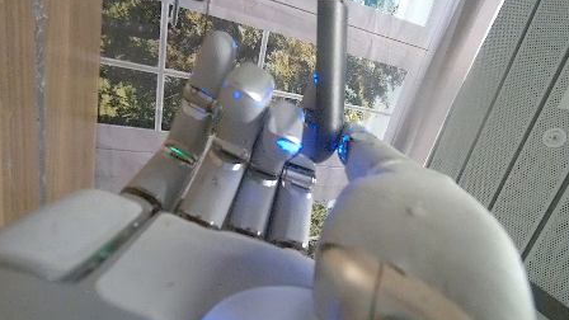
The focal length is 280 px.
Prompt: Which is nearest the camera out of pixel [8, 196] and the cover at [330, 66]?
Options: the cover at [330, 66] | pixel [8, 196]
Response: the cover at [330, 66]

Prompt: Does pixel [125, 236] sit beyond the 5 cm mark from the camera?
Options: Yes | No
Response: Yes

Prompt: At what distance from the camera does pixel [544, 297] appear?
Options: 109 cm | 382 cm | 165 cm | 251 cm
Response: 109 cm

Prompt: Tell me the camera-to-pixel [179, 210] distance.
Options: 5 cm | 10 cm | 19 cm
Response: 10 cm

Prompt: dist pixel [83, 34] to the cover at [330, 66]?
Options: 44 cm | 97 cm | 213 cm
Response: 44 cm

